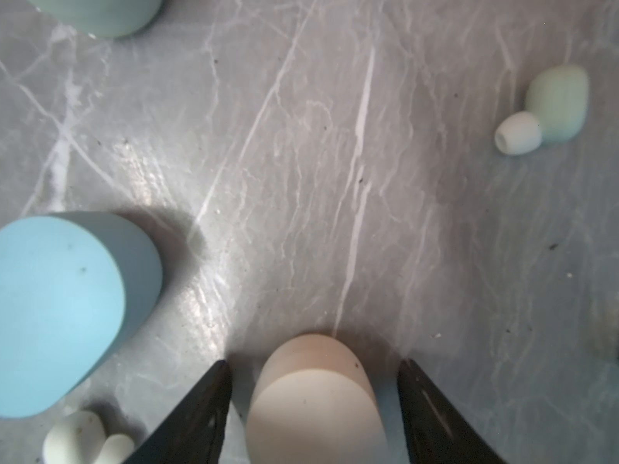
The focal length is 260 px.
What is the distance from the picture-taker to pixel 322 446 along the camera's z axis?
0.249ft

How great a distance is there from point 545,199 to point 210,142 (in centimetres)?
11.9

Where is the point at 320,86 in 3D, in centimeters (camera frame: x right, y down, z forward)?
(0.4, -4.5, 8.5)

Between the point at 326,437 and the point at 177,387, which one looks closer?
the point at 326,437

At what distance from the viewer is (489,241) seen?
92 mm

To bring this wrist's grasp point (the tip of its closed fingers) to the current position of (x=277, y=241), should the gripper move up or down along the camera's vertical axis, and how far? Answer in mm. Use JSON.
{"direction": "up", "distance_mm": 45}

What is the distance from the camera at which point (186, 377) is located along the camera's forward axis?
0.100 metres

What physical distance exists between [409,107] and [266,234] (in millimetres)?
63

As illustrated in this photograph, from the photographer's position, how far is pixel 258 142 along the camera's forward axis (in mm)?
88

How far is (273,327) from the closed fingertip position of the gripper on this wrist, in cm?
2.1

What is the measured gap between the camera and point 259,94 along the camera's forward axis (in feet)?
0.281

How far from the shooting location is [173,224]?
0.301 ft

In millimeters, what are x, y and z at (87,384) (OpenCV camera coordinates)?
(-83, 53, 100)

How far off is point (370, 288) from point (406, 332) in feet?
0.070

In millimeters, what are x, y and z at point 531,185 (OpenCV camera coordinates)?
(78, -16, 90)

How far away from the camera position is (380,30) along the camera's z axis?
0.083 meters

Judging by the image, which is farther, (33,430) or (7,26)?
(33,430)

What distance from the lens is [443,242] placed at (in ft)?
0.304

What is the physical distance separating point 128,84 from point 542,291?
0.160 meters

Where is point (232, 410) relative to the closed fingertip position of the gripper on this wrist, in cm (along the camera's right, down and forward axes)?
(-3.0, 1.6, 0.6)

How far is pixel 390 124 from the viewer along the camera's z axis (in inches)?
3.42

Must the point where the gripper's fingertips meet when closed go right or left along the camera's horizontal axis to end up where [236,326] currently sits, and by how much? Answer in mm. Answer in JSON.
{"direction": "left", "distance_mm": 28}

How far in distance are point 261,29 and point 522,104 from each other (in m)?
0.090

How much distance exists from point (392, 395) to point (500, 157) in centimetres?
9.1
